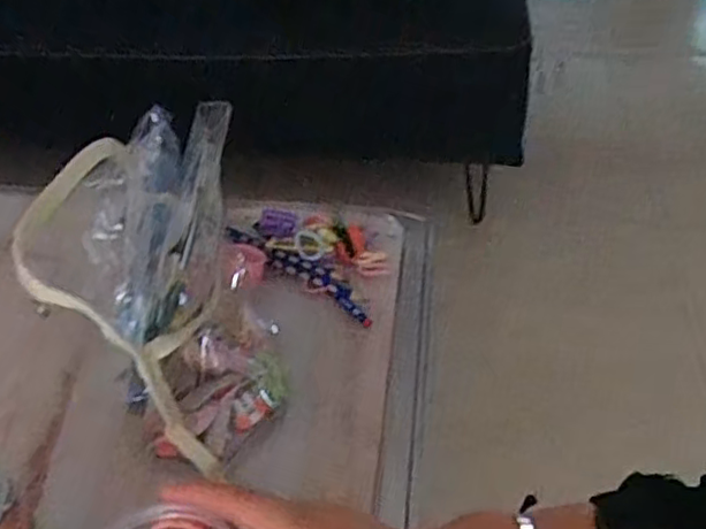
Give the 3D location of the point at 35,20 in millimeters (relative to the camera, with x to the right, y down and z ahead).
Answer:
(-580, -446, 1284)

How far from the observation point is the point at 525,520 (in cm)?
37.0

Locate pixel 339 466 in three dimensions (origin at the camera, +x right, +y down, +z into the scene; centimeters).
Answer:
(-0.9, 12.8, 45.2)

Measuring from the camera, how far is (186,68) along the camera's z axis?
1230 mm

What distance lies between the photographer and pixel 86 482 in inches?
18.27

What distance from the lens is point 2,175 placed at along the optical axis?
4.850 ft

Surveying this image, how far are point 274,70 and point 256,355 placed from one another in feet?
2.134

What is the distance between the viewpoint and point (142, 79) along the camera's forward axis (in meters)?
1.287

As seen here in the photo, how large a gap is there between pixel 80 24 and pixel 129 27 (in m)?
0.111

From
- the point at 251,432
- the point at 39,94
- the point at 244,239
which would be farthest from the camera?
the point at 39,94

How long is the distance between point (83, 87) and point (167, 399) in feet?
3.645

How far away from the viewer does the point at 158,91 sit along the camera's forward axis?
131.3 cm

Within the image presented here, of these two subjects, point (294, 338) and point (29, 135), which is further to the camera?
point (29, 135)

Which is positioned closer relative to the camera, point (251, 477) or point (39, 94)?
point (251, 477)

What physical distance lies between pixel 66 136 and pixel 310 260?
1047 millimetres

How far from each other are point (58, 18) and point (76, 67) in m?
0.089

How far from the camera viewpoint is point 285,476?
44.2 cm

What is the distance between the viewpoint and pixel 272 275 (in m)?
0.560

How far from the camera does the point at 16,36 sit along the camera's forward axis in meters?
1.307

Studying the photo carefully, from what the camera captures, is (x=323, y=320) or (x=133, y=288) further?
(x=323, y=320)

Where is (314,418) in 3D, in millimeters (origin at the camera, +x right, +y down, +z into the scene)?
(-26, 103, 475)

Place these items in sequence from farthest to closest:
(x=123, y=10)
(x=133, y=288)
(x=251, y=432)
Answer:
(x=123, y=10)
(x=251, y=432)
(x=133, y=288)

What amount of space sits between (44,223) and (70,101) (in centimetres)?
113.1
